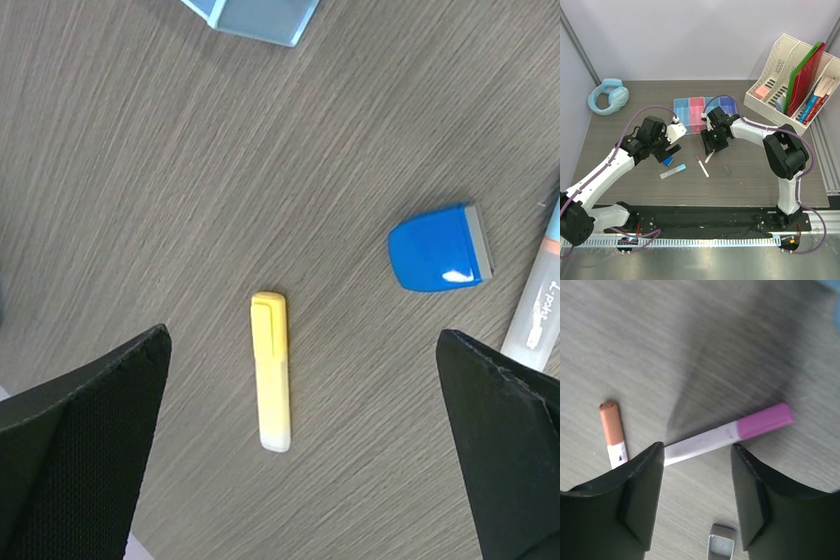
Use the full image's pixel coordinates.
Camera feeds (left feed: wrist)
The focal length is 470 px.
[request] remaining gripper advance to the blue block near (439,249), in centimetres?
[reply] approximately 8.4 centimetres
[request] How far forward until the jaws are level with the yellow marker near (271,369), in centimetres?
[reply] approximately 7.2 centimetres
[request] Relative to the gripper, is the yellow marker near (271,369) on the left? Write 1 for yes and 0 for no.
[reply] 1
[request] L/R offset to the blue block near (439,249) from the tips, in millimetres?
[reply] right 67 millimetres
